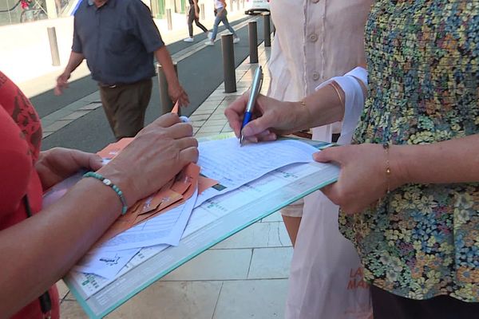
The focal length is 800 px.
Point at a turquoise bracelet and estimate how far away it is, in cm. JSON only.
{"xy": [112, 187], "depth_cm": 106.2}
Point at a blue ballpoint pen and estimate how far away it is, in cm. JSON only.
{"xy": [251, 100], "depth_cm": 135.9}
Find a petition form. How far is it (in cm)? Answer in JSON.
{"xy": [246, 161], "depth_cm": 120.7}
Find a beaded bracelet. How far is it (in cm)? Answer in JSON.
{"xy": [387, 167], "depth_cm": 109.3}
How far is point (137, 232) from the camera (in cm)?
104.4
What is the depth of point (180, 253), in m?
1.00
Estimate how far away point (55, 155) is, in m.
1.25
